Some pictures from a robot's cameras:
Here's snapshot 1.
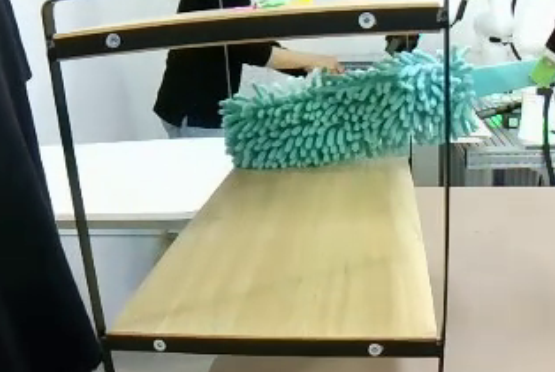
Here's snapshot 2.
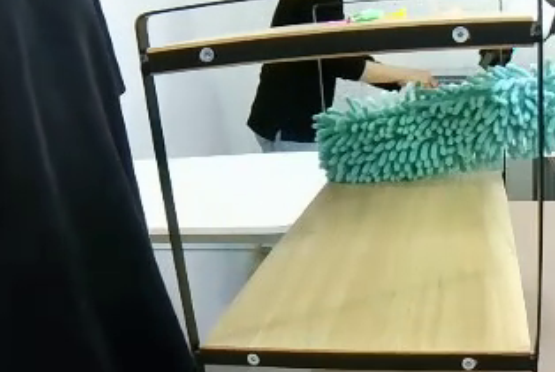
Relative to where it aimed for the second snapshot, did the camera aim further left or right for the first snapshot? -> right
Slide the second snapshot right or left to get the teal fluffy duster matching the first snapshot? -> left
